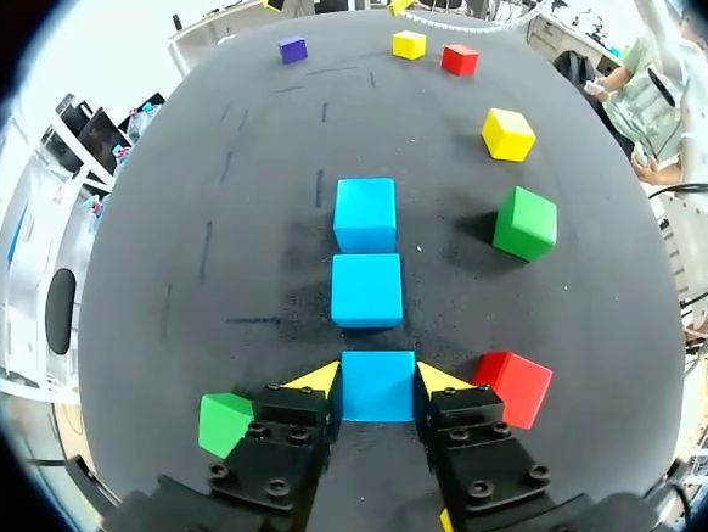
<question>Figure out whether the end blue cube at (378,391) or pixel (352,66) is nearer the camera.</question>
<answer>The closer one is the end blue cube at (378,391).</answer>
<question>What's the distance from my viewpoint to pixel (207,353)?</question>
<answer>Roughly 13.5 cm from the viewpoint.</answer>
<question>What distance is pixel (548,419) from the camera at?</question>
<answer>That's 9.9 cm.</answer>
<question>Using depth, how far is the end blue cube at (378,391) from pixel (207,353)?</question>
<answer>They're about 10.9 cm apart.</answer>
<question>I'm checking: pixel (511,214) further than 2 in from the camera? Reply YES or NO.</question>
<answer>YES</answer>
